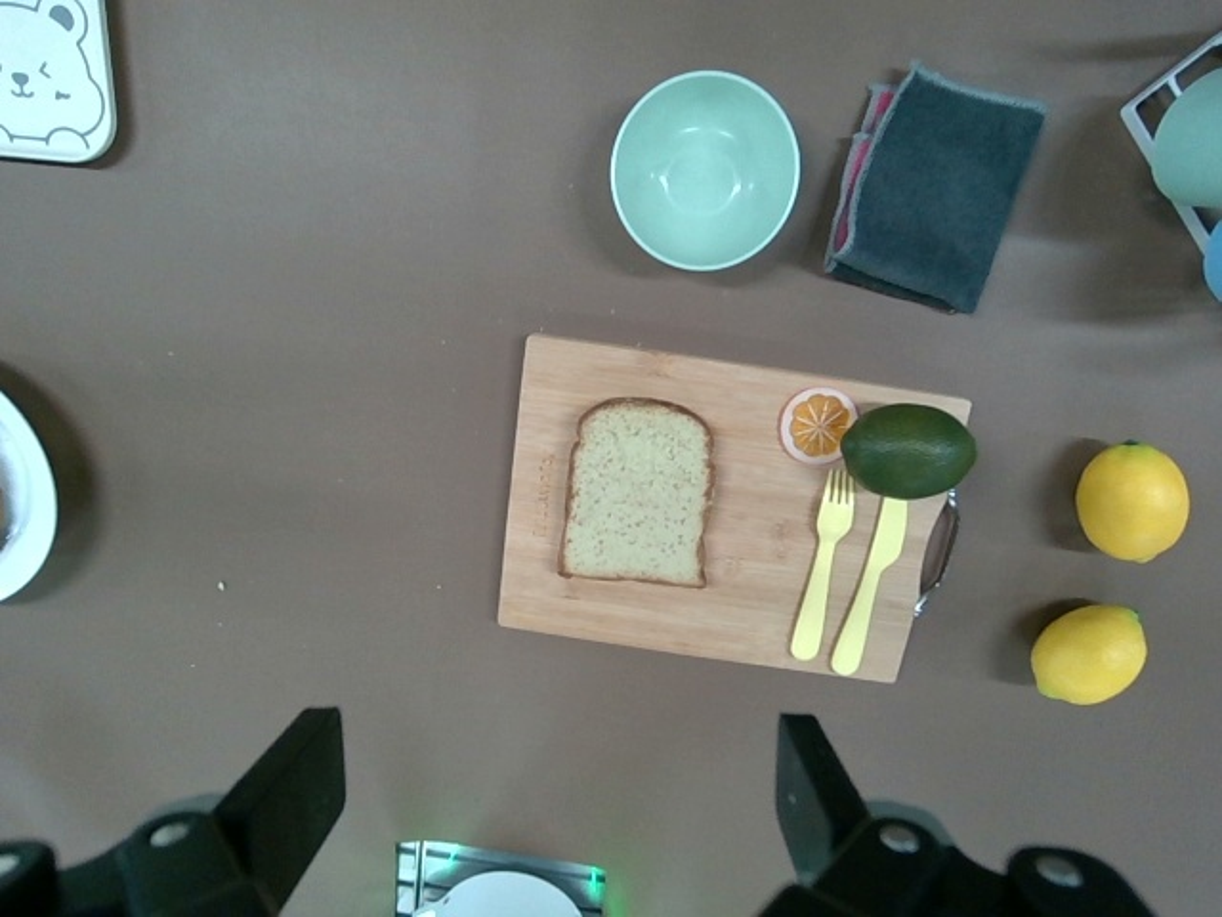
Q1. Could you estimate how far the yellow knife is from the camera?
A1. About 56.1 centimetres

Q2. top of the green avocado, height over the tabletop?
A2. About 7.6 centimetres

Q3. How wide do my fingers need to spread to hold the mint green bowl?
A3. About 12.0 centimetres

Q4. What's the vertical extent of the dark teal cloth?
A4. About 4.1 centimetres

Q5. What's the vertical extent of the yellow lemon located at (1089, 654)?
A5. About 5.6 centimetres

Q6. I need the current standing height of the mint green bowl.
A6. About 4.4 centimetres

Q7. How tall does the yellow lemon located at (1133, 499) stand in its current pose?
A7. About 5.3 centimetres

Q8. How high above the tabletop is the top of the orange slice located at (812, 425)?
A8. About 1.8 centimetres

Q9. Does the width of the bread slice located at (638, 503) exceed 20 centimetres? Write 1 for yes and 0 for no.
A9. 0

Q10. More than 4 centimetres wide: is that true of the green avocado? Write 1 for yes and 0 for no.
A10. 1

